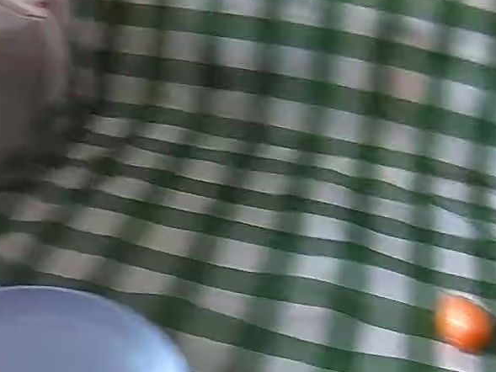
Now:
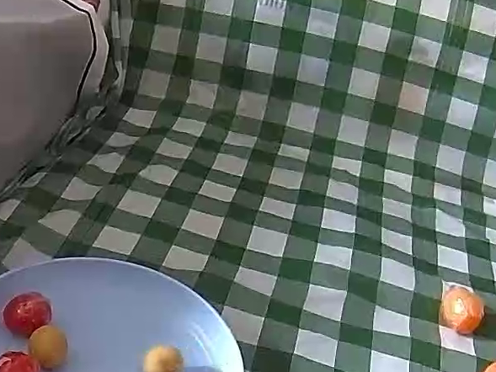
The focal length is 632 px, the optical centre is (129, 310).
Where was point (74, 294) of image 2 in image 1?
[8, 329]
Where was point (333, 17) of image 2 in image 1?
[312, 2]
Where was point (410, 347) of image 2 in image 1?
[400, 370]
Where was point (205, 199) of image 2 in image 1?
[172, 212]
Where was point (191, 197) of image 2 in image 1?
[156, 210]
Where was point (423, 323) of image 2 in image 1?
[416, 340]
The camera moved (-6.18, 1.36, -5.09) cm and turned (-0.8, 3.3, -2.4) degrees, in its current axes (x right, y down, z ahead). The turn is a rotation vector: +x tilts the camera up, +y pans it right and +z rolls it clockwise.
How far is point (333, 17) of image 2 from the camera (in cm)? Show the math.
Match in image 1: (312, 2)
Lens distortion: too large to triangulate
Estimated depth: about 62.6 cm
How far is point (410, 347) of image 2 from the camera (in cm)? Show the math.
Match in image 1: (400, 370)
Lens distortion: too large to triangulate
Estimated depth: about 46.8 cm
